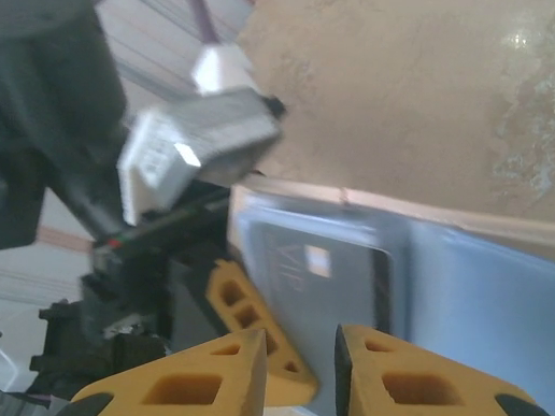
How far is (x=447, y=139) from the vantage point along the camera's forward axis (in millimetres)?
332

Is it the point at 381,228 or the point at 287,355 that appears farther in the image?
the point at 287,355

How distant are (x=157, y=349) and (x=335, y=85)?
0.357 m

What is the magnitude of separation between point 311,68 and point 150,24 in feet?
1.045

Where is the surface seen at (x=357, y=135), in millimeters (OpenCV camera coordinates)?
(79, -70, 409)

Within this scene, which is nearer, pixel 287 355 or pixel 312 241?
pixel 312 241

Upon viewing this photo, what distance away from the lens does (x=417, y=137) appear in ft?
1.164

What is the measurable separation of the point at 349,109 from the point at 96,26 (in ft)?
0.956

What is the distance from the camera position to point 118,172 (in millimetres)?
215

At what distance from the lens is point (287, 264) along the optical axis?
0.157m

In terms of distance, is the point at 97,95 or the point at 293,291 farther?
the point at 97,95

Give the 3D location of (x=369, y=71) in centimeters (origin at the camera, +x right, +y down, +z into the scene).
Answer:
(9.5, -14.0, 42.5)

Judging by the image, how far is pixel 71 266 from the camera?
0.747 meters

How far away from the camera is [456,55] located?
13.83 inches

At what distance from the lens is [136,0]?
0.649m

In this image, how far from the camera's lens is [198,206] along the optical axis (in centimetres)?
19.3

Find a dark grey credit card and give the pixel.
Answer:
[325,276]

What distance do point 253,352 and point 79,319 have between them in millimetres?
416
